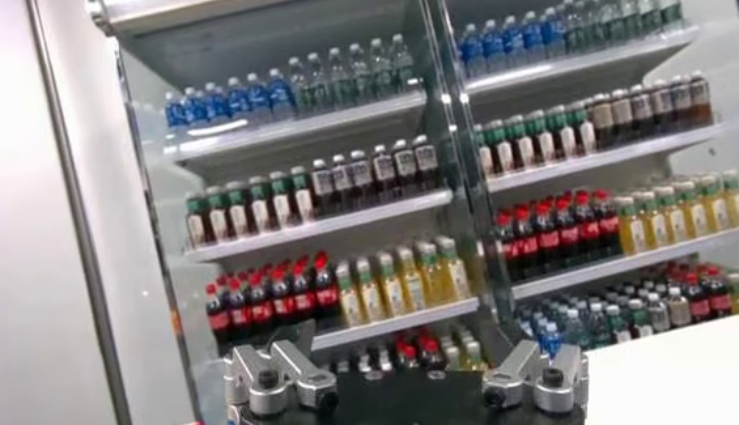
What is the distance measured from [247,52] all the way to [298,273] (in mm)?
776

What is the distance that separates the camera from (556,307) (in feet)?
4.857

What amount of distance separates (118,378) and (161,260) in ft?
3.432

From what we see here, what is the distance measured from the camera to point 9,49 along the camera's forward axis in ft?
6.409

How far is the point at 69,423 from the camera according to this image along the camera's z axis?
190.4 centimetres

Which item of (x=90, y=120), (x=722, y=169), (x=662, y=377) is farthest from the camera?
(x=90, y=120)

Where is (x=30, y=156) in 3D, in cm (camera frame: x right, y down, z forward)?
(-152.9, -25.3, 193.9)

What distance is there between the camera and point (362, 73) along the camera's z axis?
1428 millimetres

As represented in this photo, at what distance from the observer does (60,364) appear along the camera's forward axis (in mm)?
1914

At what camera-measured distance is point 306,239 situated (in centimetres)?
166.6

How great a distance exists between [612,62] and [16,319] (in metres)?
2.676

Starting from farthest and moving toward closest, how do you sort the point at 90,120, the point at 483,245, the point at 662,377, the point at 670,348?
the point at 90,120 > the point at 483,245 > the point at 670,348 > the point at 662,377

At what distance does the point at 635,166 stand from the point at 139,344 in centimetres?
231.5

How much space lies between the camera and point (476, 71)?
1.495m

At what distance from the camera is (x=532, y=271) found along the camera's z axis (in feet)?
4.670

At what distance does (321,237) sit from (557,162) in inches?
35.11

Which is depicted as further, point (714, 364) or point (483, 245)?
point (483, 245)

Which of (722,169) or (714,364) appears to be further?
(722,169)

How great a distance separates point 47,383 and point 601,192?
244.3 centimetres

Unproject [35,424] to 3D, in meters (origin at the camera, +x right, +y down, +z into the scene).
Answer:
(-1.506, 0.954, 1.898)

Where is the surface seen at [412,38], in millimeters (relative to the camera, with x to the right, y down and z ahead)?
(139, -558, 1405)

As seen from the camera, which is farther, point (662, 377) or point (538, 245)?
point (538, 245)

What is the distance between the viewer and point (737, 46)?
4.529 feet
